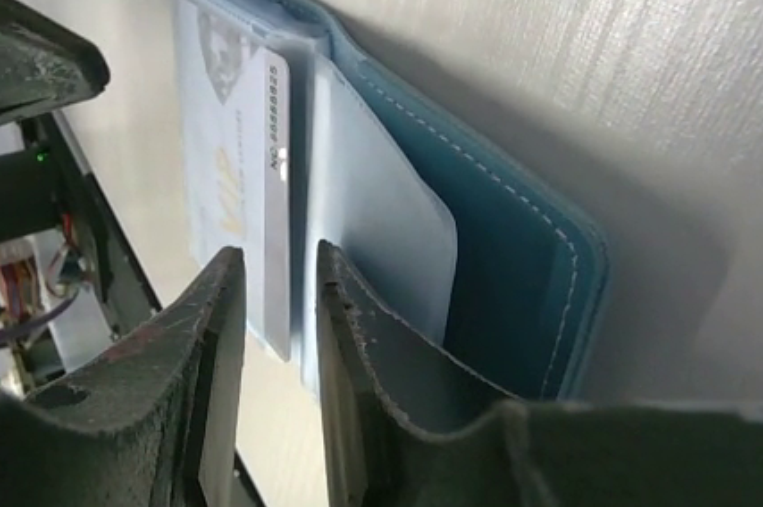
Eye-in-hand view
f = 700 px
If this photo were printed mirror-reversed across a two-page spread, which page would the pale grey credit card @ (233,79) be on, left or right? right
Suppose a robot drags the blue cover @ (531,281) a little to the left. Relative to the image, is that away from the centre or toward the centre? toward the centre
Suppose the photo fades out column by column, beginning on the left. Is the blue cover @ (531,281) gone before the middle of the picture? no
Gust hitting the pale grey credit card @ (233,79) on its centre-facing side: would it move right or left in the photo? left
